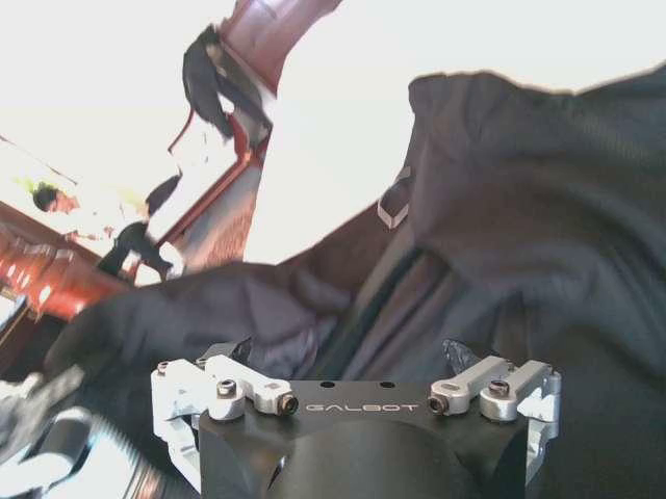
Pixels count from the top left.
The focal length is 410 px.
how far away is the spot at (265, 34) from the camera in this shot About 2.718 m from the camera.
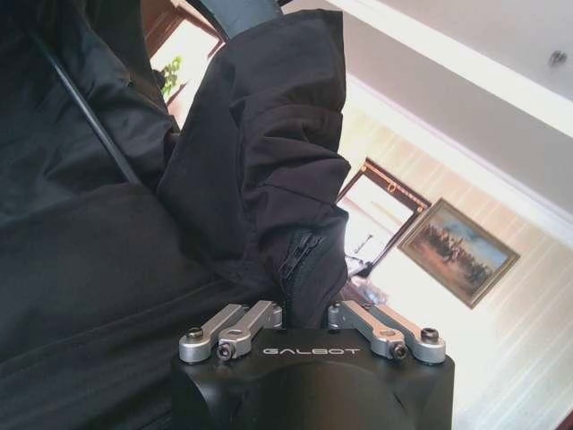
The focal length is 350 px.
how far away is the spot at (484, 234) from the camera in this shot About 3.129 m from the camera.
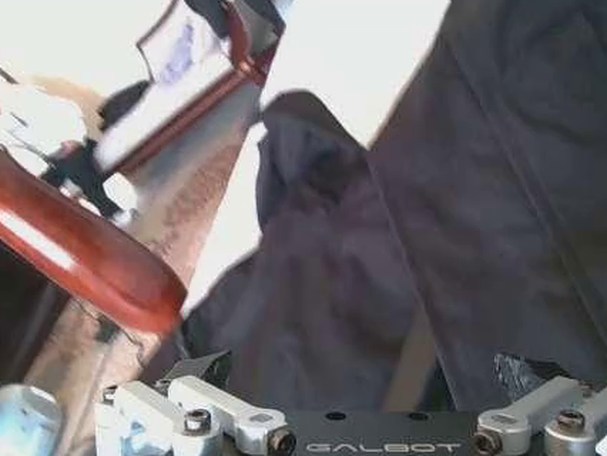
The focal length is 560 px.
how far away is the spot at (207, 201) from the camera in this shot About 2.737 m from the camera.
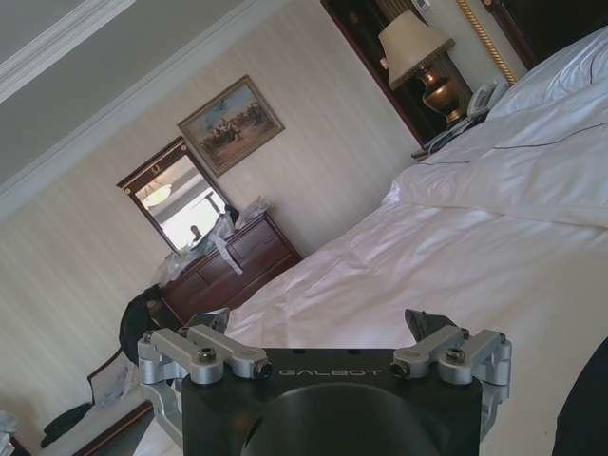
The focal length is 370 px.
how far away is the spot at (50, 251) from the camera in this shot About 3.533 m from the camera.
